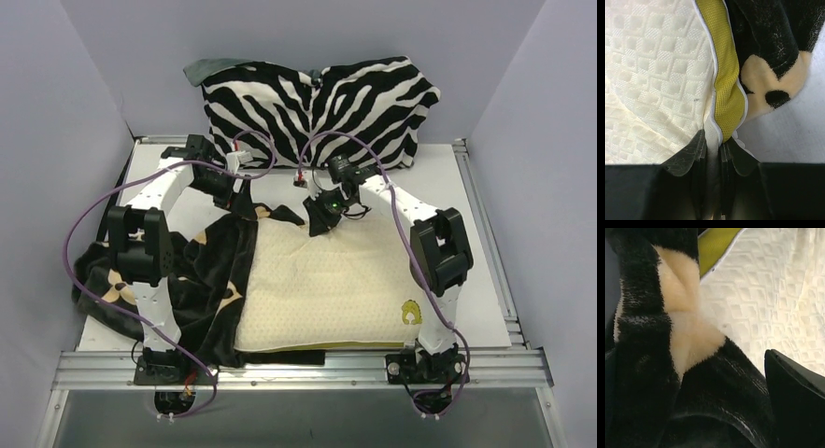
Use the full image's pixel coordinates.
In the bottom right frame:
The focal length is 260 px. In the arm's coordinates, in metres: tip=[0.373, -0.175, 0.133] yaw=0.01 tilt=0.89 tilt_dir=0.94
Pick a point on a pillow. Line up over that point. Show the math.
Pillow: at (804, 290)
Where the gripper would land: (691, 352)
Error right in the picture: about 0.154 m
Error up in the picture: about 0.028 m
Picture right, in the arm's axes = (cos(yaw), sin(yaw)) = (cos(0.01), sin(0.01)) = (1.000, 0.010)
Picture up, in the arm's axes = (-sin(yaw), cos(yaw)) = (-0.010, 1.000)
Move = error right * picture right + error up * picture up = 0.154 * (1.000, 0.010) + 0.028 * (-0.010, 1.000) = (0.154, 0.030) m
Goal = tip + move = (0.373, -0.175) + (0.154, 0.030) = (0.527, -0.145) m
Length of the move = sqrt(0.154^2 + 0.030^2) = 0.157 m
Lined up already (within 0.02 m)? 0.157 >= 0.02, so no
